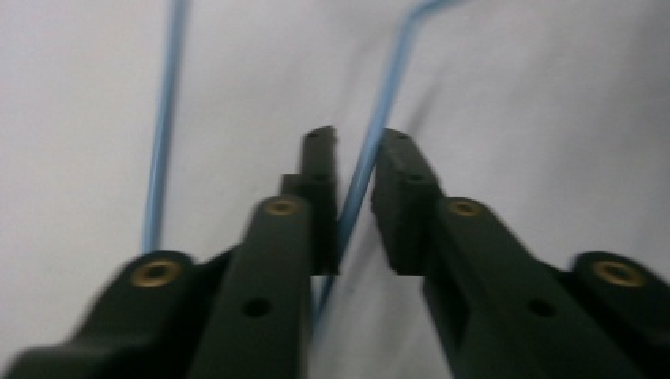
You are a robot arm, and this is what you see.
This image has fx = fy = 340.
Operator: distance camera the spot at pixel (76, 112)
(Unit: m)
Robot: Maybe 0.141 m.
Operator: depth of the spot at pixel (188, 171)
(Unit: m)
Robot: The depth is 0.129 m.
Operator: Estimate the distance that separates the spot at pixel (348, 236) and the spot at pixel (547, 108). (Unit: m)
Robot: It's about 0.090 m.
